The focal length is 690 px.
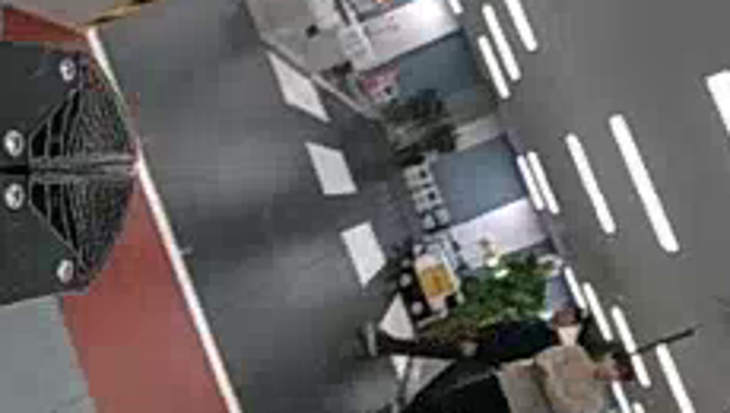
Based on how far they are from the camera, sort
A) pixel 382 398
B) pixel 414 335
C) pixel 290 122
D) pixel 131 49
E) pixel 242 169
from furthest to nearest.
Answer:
pixel 414 335 > pixel 290 122 > pixel 382 398 > pixel 242 169 > pixel 131 49

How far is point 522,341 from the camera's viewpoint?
5146 millimetres

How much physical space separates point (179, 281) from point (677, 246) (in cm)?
448.3

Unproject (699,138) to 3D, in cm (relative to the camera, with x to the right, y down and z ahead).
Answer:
(211.9, -43.5, 432.5)

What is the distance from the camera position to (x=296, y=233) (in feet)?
16.538

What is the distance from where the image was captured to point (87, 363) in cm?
207.0

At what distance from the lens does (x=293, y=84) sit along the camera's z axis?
7.339 meters

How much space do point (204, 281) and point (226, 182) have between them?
3.145 feet

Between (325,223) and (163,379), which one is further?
(325,223)

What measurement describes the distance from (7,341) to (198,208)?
1.654 meters

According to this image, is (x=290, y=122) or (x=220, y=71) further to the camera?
(x=290, y=122)

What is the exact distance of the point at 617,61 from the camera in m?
5.342

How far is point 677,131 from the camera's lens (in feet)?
15.355

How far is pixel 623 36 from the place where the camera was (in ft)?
16.137

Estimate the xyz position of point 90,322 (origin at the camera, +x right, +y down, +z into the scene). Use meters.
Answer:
(-0.857, 0.359, 2.171)

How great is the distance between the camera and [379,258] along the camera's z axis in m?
8.123

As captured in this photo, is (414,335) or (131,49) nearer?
(131,49)

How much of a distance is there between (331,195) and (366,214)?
1.719m

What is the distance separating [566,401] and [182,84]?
123.07 inches

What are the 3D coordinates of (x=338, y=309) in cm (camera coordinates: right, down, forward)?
(-20.7, 78.5, 536.0)

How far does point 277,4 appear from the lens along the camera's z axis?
23.076 ft

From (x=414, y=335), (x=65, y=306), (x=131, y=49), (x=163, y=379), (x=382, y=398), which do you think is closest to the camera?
(x=65, y=306)

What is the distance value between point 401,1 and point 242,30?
791.5 cm
